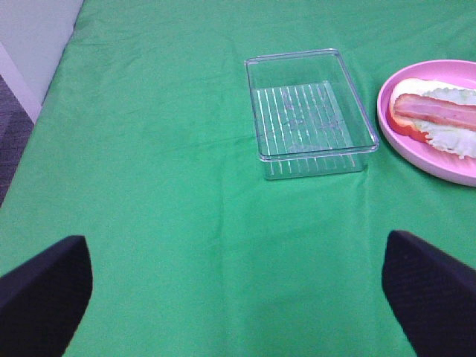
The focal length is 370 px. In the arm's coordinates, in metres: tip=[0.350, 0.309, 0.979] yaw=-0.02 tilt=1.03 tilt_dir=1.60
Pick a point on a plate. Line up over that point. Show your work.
Plate: pixel (447, 167)
Where the gripper would land: below the picture
Gap right in the picture ≈ 0.219 m
Gap up in the picture ≈ 0.194 m
Picture right, in the arm's axes = (cos(yaw), sin(yaw)) = (cos(-0.02), sin(-0.02)) = (1.000, -0.020)
Picture up, in the arm's axes = (-sin(yaw), cos(yaw)) = (0.020, 1.000)
Move = gap right × picture right + gap up × picture up = 0.219 × (1.000, -0.020) + 0.194 × (0.020, 1.000) = (0.223, 0.190) m
Target = tip + move = (0.350, 0.309) + (0.223, 0.190) = (0.573, 0.499) m
Distance to move = √(0.223² + 0.190²) = 0.293 m
Lined up already (within 0.02 m)? 0.293 ≥ 0.02, so no
